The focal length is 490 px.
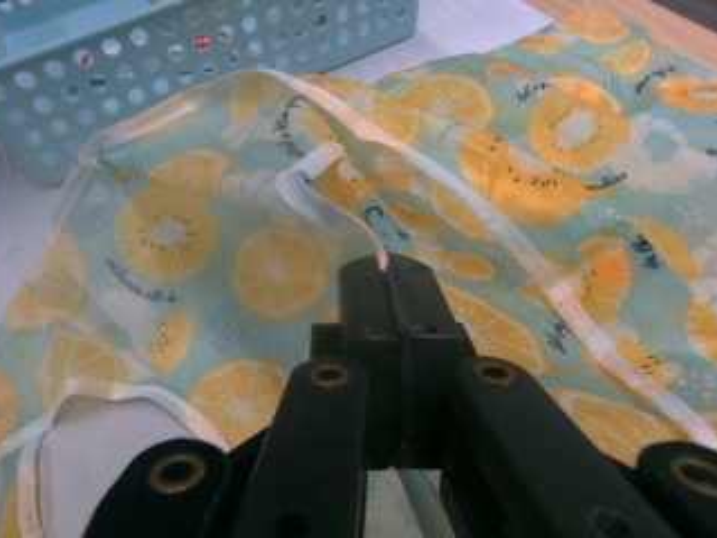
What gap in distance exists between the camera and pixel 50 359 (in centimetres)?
22.1

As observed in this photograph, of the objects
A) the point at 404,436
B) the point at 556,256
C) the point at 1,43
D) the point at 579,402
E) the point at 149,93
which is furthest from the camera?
the point at 1,43

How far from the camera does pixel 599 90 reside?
296 millimetres

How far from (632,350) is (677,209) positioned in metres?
0.07

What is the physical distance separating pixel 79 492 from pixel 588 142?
269 mm

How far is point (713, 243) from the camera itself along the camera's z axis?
21.1cm

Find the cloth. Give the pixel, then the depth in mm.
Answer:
(579, 144), 234 mm

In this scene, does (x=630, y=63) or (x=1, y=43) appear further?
(x=1, y=43)

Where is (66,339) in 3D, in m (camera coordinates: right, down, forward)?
(-0.139, 0.034, 0.225)

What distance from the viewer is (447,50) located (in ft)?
1.11

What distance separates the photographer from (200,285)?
225mm

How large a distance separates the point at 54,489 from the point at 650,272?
265 mm

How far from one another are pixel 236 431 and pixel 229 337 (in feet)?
0.14

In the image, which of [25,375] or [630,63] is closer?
[25,375]

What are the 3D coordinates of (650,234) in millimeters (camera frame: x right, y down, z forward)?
(129, -15, 219)

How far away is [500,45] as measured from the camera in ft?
1.12

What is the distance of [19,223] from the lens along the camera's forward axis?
0.891 ft

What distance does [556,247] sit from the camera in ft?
0.73

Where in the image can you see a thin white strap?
(296, 189)
